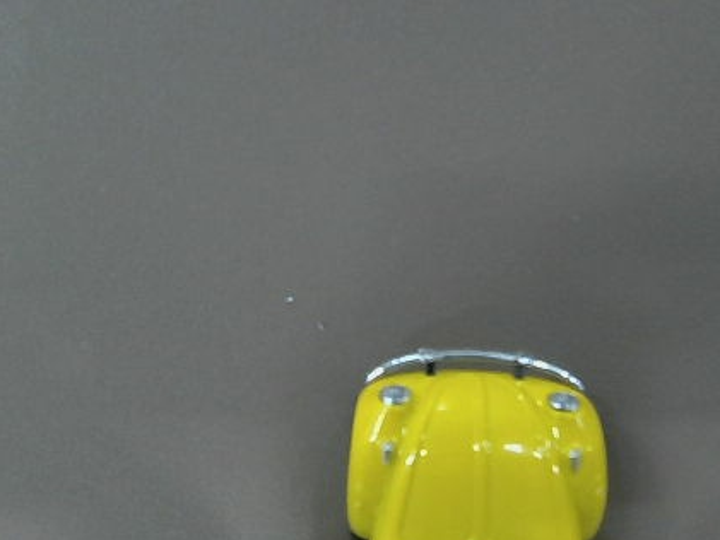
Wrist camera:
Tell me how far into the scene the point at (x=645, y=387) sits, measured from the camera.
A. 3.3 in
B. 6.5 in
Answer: B
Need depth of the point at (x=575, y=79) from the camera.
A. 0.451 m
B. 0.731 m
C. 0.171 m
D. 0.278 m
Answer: C
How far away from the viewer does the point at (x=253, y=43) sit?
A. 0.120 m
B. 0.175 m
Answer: B
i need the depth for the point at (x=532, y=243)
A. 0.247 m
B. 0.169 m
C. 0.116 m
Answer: B
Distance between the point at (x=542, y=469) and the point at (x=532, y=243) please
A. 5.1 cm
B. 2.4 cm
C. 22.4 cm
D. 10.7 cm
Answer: A
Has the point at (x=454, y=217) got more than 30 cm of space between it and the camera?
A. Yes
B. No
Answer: B
